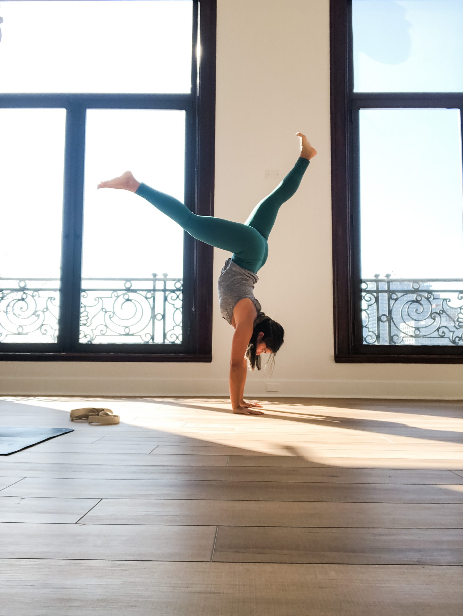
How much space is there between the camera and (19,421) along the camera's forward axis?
212 centimetres

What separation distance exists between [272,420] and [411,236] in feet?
7.92

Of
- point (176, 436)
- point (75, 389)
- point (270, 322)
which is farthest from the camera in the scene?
point (75, 389)

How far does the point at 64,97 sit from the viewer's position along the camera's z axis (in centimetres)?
400

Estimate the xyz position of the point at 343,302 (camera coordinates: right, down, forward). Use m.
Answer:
(0.93, -0.05, 3.69)

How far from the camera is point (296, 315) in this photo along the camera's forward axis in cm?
369

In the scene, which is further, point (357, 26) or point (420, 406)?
point (357, 26)

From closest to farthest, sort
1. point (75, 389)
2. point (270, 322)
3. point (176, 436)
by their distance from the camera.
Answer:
point (176, 436), point (270, 322), point (75, 389)

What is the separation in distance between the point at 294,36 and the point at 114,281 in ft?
8.67

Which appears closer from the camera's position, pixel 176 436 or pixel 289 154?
pixel 176 436

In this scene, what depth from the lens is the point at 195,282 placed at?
3762 mm

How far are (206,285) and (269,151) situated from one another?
1259 millimetres

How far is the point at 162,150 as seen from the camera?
3.99 m

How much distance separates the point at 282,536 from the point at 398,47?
4.43m

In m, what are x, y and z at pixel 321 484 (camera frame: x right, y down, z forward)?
(0.23, 0.44, 1.12)

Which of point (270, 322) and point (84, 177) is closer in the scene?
point (270, 322)

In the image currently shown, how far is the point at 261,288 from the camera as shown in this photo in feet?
12.2

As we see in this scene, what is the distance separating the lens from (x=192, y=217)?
2.47 meters

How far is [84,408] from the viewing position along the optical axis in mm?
2199

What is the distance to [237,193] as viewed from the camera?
3.77 m

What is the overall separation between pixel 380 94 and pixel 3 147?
134 inches

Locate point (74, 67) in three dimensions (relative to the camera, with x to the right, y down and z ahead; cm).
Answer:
(-144, -221, 409)

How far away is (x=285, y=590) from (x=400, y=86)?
4326 millimetres
